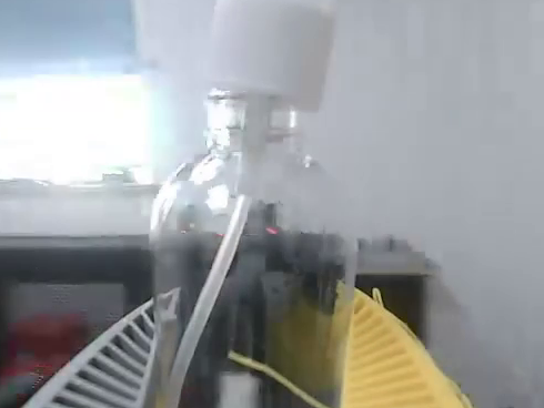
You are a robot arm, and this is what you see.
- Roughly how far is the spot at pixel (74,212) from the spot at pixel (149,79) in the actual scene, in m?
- 0.591 m
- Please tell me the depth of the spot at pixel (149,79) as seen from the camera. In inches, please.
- 76.4 in
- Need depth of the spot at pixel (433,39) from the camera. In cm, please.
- 164.6 cm
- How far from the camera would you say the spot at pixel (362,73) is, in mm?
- 1716 mm
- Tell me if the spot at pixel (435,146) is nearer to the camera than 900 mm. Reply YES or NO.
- NO
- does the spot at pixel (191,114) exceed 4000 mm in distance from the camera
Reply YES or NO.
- NO
